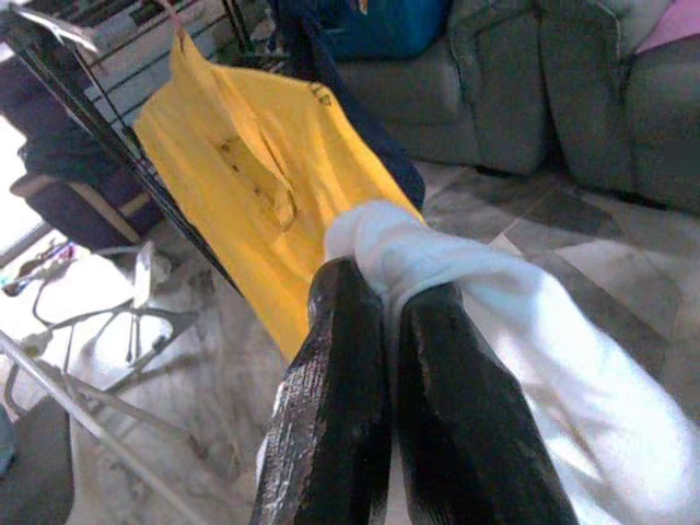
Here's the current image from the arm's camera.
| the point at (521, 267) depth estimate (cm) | 9 |
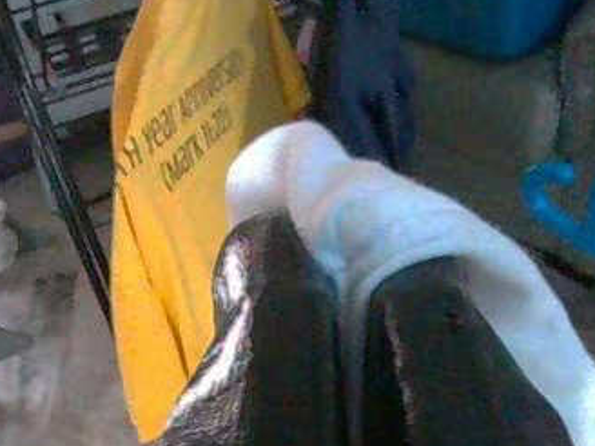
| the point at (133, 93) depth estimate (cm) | 62 |
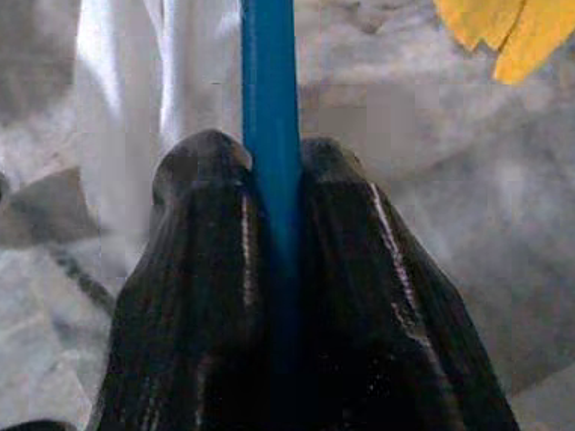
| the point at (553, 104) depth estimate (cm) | 93 |
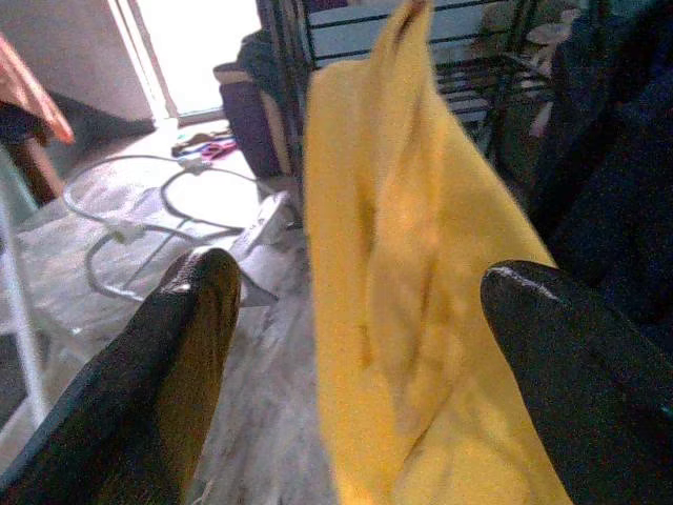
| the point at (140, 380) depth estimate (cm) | 6 |
